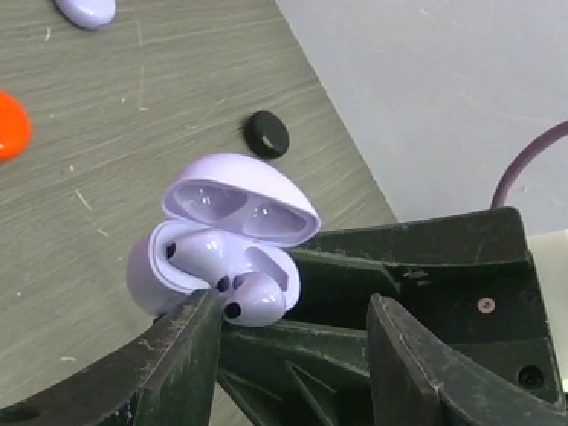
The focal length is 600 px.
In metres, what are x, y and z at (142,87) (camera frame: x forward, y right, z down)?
(0.510, -0.118, -0.105)

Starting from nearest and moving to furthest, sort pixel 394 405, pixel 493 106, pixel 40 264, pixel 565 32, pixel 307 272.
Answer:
pixel 394 405
pixel 307 272
pixel 40 264
pixel 565 32
pixel 493 106

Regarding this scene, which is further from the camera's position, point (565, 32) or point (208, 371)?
point (565, 32)

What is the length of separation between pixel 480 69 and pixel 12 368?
55.6 cm

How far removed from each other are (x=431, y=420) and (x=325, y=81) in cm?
72.3

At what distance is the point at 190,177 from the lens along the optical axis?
0.15m

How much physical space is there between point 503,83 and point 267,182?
0.58m

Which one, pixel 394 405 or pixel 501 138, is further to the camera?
pixel 501 138

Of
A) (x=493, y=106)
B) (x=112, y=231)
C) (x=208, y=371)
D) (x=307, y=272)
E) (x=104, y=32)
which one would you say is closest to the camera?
(x=208, y=371)

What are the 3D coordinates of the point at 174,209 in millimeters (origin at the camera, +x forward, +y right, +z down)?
(157, -28, -1)

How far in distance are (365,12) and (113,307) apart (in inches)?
19.04

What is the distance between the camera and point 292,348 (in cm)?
17.0

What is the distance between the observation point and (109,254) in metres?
0.42

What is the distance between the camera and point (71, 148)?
436 millimetres

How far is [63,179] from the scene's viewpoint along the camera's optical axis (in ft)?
1.38

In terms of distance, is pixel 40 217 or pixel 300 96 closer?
pixel 40 217

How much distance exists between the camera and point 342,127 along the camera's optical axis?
28.27 inches

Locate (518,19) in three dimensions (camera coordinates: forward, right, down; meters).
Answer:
(0.633, 0.249, -0.205)

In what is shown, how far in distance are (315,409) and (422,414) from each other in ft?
0.39

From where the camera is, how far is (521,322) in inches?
7.87

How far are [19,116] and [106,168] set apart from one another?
0.248ft

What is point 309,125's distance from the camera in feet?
2.19

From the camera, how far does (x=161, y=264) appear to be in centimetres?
15.1
